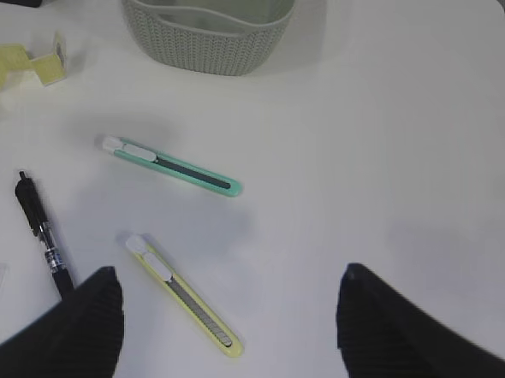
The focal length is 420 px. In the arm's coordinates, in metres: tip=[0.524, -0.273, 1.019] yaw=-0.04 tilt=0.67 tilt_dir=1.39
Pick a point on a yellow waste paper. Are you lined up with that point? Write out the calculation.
Yellow waste paper: pixel (7, 57)
Where the gripper would land if lowered straight down: (194, 285)
Error right in the picture ~ -0.166 m
Error up in the picture ~ 0.201 m
Picture right, in the arm's axes = (cos(yaw), sin(yaw)) = (cos(-0.04), sin(-0.04)) = (0.999, -0.040)
Picture up, in the arm's axes = (-sin(yaw), cos(yaw)) = (0.040, 0.999)
Move = error right * picture right + error up * picture up = -0.166 * (0.999, -0.040) + 0.201 * (0.040, 0.999) = (-0.158, 0.207) m
Goal = tip + move = (0.524, -0.273) + (-0.158, 0.207) = (0.366, -0.066) m
Distance to move = sqrt((-0.158)**2 + 0.207**2) = 0.260 m
Lined up (within 0.02 m)? 0.260 >= 0.02, so no
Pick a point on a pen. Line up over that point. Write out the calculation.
Pen: pixel (26, 192)
Where the gripper would land if lowered straight down: (194, 285)
Error right in the picture ~ -0.138 m
Error up in the picture ~ 0.078 m
Picture right, in the arm's axes = (cos(yaw), sin(yaw)) = (cos(-0.04), sin(-0.04)) = (0.999, -0.040)
Picture up, in the arm's axes = (-sin(yaw), cos(yaw)) = (0.040, 0.999)
Move = error right * picture right + error up * picture up = -0.138 * (0.999, -0.040) + 0.078 * (0.040, 0.999) = (-0.135, 0.083) m
Goal = tip + move = (0.524, -0.273) + (-0.135, 0.083) = (0.389, -0.190) m
Distance to move = sqrt((-0.135)**2 + 0.083**2) = 0.158 m
Lined up already (within 0.02 m)? 0.158 >= 0.02, so no
